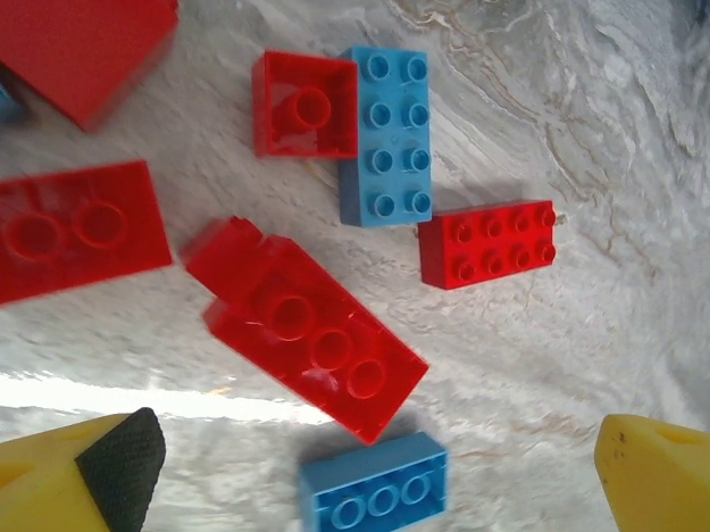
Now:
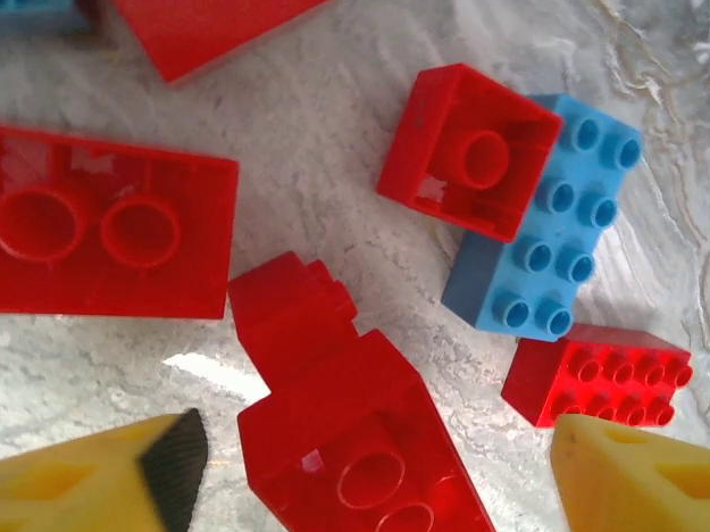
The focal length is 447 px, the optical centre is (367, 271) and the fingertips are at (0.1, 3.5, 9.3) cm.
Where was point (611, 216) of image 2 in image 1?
[427, 116]
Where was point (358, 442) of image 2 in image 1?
[273, 296]
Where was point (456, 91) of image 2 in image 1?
[270, 69]
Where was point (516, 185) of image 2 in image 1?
[344, 117]
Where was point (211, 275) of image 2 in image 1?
[154, 237]
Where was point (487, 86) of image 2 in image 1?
[291, 59]
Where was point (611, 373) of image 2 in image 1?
[485, 230]
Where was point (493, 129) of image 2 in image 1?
[309, 85]
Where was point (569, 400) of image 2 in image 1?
[463, 261]
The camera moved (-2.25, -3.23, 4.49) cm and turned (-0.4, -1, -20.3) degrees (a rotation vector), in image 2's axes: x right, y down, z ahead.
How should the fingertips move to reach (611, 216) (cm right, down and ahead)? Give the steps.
Same point in image 1: (427, 116)
Lens distortion: small
Corrected for the turn = (427, 116) rotated by (0.4, 1, 20.3) degrees = (486, 144)
Parallax in x = 486 - 611 = -125 px
Pixels from centre = 486 - 367 = 119 px
Depth = (focal length * move right - pixels from centre * move ahead) / parallax = (447 * (-2.25) - 119 * 4.49) / (-125) = (-1005.75 - 534.31) / (-125) = -1540.06 / (-125) = 12.3 cm
Right of the camera = (x - centre x) * depth / focal length = (611 - 367) * 12.3 / 447 = 6.7 cm
Down from the camera = (y - centre y) * depth / focal length = (216 - 271) * 12.3 / 447 = -1.5 cm
From the fingertips = (right, down, depth) - fingertips = (6.7, -1.5, 12.3) - (0.1, 3.5, 9.3) = (6.6, -5.0, 3.0) cm
Would closing now pinch that exact spot? no
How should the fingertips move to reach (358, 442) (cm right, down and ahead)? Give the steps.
Same point in image 1: (273, 296)
Lens distortion: small
Corrected for the turn = (273, 296) rotated by (0.4, 1, 20.3) degrees = (279, 260)
Parallax in y = 260 - 442 = -182 px
Pixels from centre = 260 - 271 = -11 px
Depth = (focal length * move down - pixels from centre * move ahead) / parallax = (447 * (-3.23) - (-11) * 4.49) / (-182) = (-1443.81 - (-49.39)) / (-182) = -1394.42 / (-182) = 7.7 cm
Right of the camera = (x - centre x) * depth / focal length = (358 - 367) * 7.7 / 447 = -0.2 cm
Down from the camera = (y - centre y) * depth / focal length = (442 - 271) * 7.7 / 447 = 2.9 cm
From the fingertips = (right, down, depth) - fingertips = (-0.2, 2.9, 7.7) - (0.1, 3.5, 9.3) = (-0.3, -0.6, -1.6) cm
Would closing now pinch that exact spot? maybe
